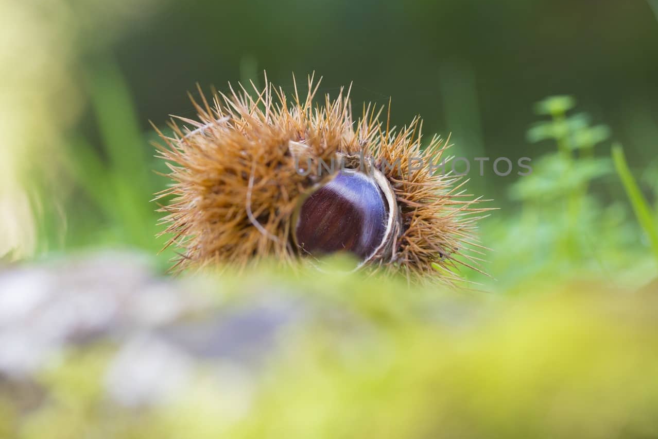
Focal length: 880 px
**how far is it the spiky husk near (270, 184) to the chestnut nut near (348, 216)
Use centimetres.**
Roughly 2.0 cm

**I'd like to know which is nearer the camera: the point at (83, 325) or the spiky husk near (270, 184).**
The point at (83, 325)

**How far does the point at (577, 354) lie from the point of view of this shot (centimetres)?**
Roughly 11.8 cm

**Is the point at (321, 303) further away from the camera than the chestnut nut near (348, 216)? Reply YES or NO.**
NO

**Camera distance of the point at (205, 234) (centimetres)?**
Roughly 19.0 cm

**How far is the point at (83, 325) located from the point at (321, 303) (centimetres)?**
Roughly 3.8 cm

